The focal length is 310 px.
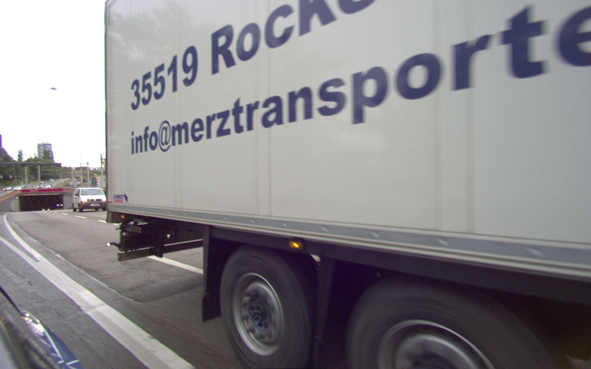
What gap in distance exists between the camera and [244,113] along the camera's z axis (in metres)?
2.19

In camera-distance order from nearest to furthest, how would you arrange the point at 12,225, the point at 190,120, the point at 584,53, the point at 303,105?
1. the point at 584,53
2. the point at 303,105
3. the point at 190,120
4. the point at 12,225

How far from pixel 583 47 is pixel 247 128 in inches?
72.4

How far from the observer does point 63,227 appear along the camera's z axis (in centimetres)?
1174

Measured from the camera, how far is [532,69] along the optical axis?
1.13m

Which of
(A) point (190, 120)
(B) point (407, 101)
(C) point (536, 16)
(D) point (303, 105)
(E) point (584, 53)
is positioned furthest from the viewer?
(A) point (190, 120)

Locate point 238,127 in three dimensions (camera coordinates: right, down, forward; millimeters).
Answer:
(-348, -364, 2053)

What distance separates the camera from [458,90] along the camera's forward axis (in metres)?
1.33

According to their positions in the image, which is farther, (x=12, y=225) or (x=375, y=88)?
(x=12, y=225)

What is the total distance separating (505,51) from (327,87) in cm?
87

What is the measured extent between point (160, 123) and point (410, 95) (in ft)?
8.76

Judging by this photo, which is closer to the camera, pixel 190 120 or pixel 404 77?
pixel 404 77

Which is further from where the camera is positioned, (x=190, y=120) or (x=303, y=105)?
(x=190, y=120)

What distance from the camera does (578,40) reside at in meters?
1.05

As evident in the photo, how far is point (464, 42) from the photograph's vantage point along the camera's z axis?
127 cm

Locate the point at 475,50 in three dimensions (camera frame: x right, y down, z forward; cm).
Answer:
(76, -54, 127)

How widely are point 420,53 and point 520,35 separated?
39cm

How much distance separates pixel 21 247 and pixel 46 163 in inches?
1550

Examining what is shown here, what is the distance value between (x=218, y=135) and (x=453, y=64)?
1824 millimetres

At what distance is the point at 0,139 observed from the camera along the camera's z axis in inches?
1434

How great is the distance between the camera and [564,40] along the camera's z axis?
107 centimetres

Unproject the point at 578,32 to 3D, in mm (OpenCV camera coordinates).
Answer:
(998, -511, 1065)

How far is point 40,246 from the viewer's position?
25.8ft
